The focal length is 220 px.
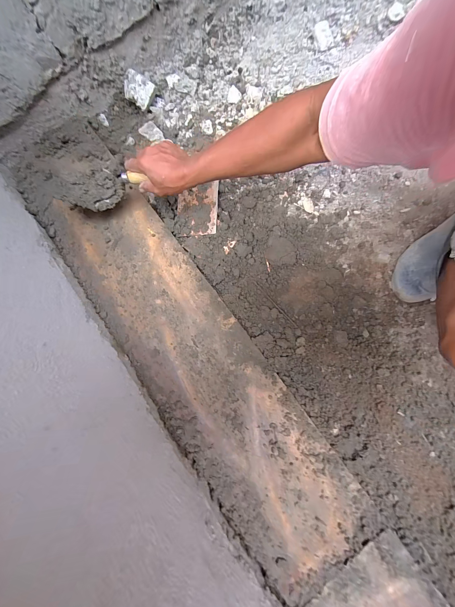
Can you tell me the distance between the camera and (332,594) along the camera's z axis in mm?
421

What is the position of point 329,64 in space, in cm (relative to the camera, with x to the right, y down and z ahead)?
(29.8, -69.9, 65.3)

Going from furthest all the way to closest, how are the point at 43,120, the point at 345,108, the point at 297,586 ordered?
the point at 43,120, the point at 297,586, the point at 345,108

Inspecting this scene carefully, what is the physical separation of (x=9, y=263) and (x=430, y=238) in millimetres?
825

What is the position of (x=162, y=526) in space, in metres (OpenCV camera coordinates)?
(-0.083, 0.283, 0.283)

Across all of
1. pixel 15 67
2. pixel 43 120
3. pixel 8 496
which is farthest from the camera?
pixel 43 120

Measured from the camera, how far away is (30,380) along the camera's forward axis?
26.4cm

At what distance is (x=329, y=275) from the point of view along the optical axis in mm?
537

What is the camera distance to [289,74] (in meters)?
0.66

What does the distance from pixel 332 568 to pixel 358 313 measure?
1.680 feet

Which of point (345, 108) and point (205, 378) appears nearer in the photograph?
point (345, 108)

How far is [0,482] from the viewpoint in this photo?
188 millimetres

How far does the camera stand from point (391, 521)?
0.45m

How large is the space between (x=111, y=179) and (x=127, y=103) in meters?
0.38

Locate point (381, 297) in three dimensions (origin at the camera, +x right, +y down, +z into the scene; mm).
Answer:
(372, -15, 536)

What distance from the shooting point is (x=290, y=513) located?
17.64 inches

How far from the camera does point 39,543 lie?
184 mm

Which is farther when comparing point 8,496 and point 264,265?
point 264,265

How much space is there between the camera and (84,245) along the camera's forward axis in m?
0.58

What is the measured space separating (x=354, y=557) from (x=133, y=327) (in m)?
0.65

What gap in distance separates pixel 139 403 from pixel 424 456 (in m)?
0.62

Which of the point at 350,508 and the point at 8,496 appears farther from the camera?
the point at 350,508

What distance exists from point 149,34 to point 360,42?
24.42 inches
